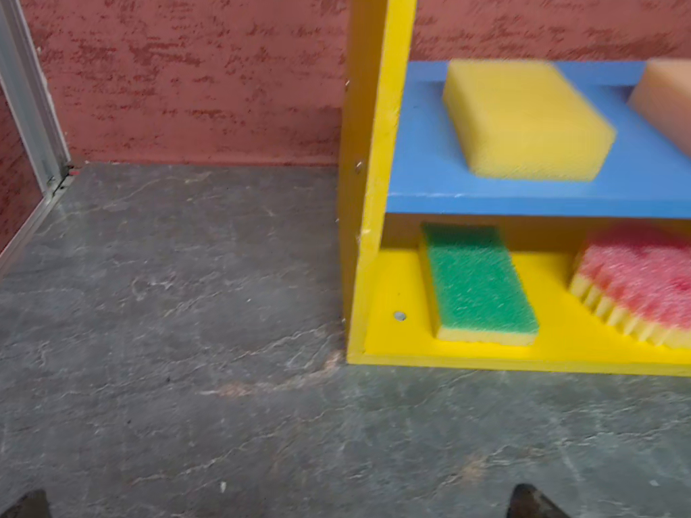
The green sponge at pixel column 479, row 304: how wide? ~0.073 m
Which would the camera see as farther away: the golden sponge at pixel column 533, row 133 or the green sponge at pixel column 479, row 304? the green sponge
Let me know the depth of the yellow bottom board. ~0.339 m
